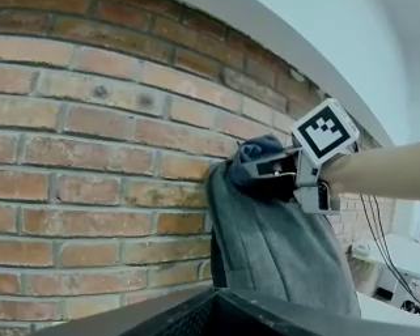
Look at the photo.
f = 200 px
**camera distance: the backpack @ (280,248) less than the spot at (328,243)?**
Yep.

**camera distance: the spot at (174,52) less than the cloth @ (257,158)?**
Nope.

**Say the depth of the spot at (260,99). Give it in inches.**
20.4 inches.

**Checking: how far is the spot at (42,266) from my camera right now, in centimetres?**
25.8 centimetres.

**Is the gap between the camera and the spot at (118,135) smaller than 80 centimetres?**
Yep.

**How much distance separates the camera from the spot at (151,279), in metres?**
0.360 metres.

